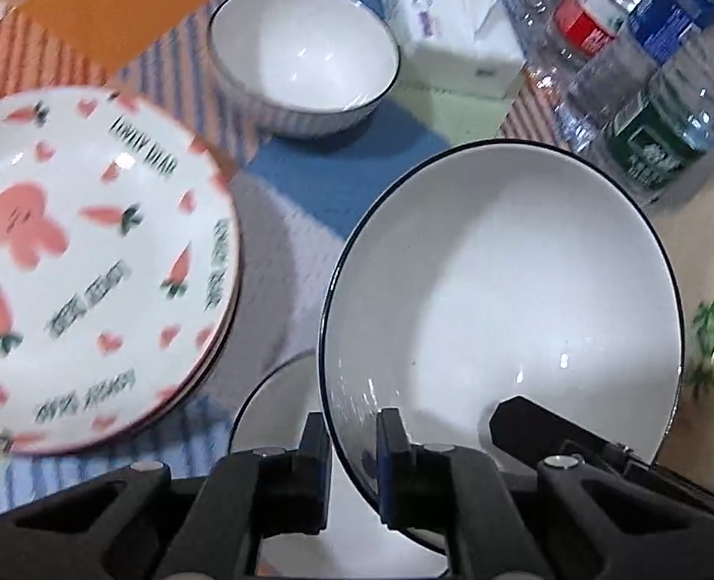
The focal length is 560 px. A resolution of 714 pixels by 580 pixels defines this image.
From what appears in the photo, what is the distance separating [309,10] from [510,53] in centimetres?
15.0

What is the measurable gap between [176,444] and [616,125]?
334 millimetres

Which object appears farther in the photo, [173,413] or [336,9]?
[336,9]

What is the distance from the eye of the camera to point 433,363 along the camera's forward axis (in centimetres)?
18.9

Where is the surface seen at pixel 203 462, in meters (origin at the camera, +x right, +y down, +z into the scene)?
(-0.077, 0.087, 0.267)

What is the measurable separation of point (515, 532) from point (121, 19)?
41.6 cm

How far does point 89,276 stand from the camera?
263 mm

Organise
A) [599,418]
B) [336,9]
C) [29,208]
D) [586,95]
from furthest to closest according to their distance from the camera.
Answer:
[586,95] > [336,9] > [29,208] > [599,418]

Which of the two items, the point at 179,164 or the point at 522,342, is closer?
the point at 522,342

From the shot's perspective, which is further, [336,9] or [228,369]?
[336,9]

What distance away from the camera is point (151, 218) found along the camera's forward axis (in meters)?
0.282

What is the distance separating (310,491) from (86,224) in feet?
0.757

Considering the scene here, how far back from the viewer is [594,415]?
0.181 metres

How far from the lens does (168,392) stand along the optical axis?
0.231 metres

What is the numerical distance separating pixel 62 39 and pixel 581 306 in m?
0.372

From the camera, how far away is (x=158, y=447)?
10.35 inches

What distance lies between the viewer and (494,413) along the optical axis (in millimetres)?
189

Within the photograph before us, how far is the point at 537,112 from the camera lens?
17.02 inches

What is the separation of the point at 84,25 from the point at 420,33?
0.797 feet

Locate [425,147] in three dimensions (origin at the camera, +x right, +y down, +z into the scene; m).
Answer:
(0.048, -0.100, 0.383)

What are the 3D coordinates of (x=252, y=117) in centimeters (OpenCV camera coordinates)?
(-5.9, -9.9, 30.8)

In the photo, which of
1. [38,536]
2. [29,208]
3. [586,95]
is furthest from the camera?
[586,95]

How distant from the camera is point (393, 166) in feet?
1.209
